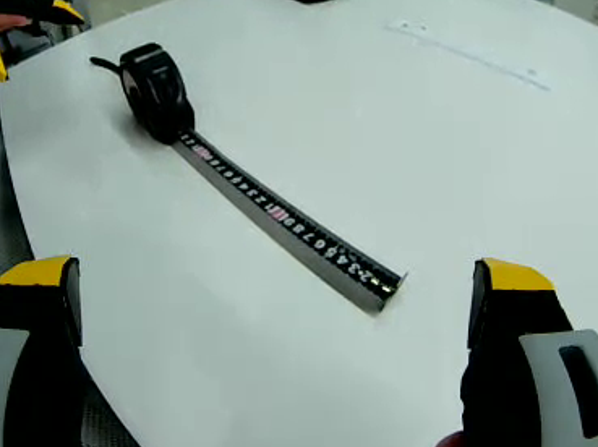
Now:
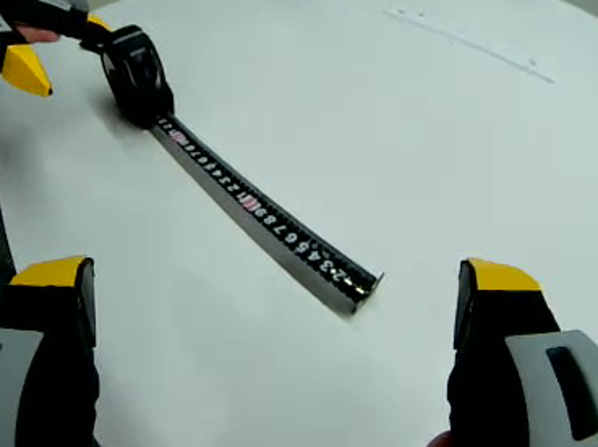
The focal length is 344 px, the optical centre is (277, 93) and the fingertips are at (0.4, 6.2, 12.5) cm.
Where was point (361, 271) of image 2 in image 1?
[386, 271]
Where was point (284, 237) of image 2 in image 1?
[313, 243]
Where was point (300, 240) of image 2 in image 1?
[328, 246]
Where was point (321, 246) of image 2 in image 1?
[348, 251]
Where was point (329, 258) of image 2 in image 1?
[356, 261]
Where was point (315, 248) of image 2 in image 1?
[342, 253]
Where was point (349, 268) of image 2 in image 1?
[375, 269]
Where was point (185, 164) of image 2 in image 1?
[211, 178]
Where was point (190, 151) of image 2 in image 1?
[215, 165]
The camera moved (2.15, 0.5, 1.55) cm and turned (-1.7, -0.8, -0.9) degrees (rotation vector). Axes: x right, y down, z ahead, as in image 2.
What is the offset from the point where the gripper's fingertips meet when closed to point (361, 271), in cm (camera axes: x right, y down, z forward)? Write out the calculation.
Same point in image 1: (386, 271)
Lens distortion: too large to triangulate
Estimated depth ≈ 18.1 cm
Right of the camera ≈ 5.0 cm
Down from the camera ≈ 10.6 cm
Offset = (right, down, depth) − fingertips = (5.0, 10.6, 18.1) − (0.4, 6.2, 12.5) = (4.6, 4.4, 5.6) cm
Between the fingers? no
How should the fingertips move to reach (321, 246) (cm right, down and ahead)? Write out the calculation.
Same point in image 1: (348, 251)
Lens distortion: too large to triangulate
Estimated depth ≈ 19.8 cm
Right of the camera ≈ 2.8 cm
Down from the camera ≈ 9.6 cm
Offset = (right, down, depth) − fingertips = (2.8, 9.6, 19.8) − (0.4, 6.2, 12.5) = (2.4, 3.4, 7.3) cm
Between the fingers? no
